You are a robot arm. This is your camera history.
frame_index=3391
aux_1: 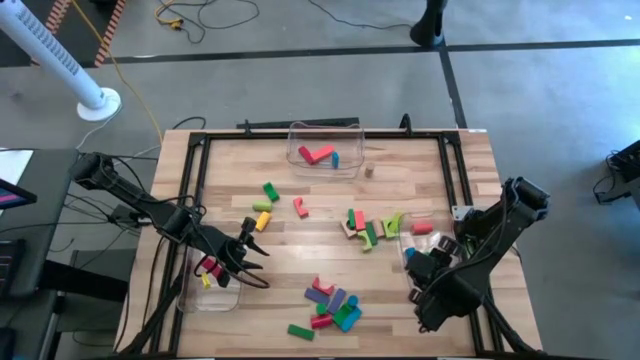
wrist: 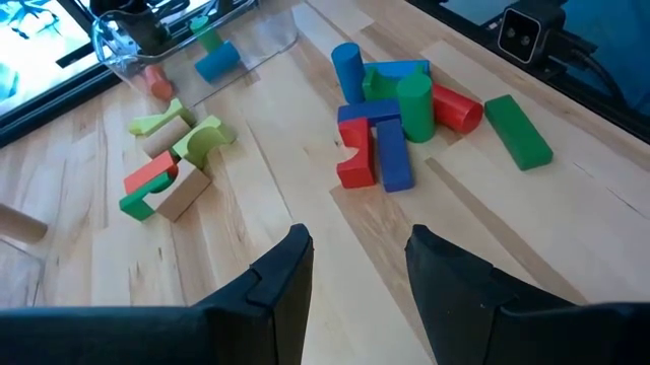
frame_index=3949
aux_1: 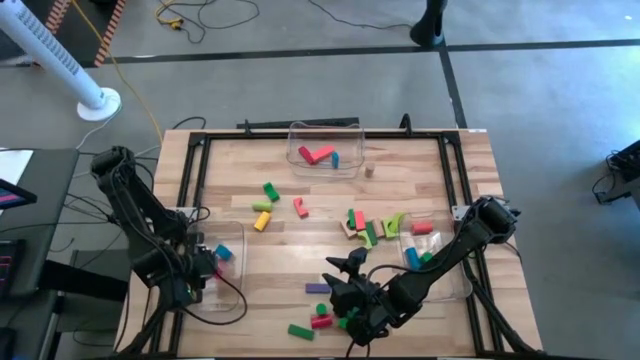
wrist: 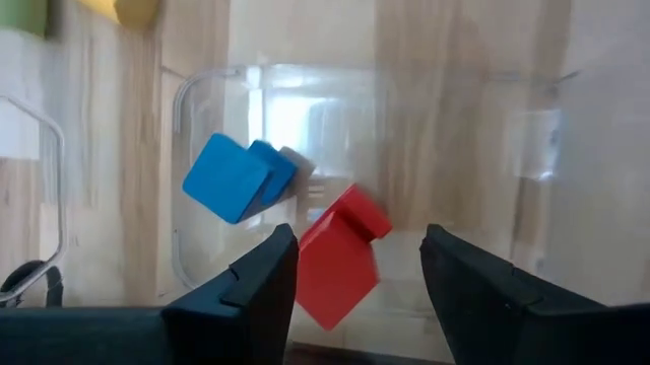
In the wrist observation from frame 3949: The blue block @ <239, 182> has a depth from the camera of 138 millimetres.
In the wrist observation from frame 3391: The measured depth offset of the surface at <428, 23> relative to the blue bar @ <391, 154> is 113 millimetres.
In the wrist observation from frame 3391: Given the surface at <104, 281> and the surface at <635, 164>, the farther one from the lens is the surface at <104, 281>.
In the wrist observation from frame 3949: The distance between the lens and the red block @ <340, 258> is 152 millimetres.
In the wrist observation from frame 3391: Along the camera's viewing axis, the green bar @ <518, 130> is 276 millimetres out.
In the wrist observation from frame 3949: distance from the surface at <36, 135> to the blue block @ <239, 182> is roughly 181 millimetres
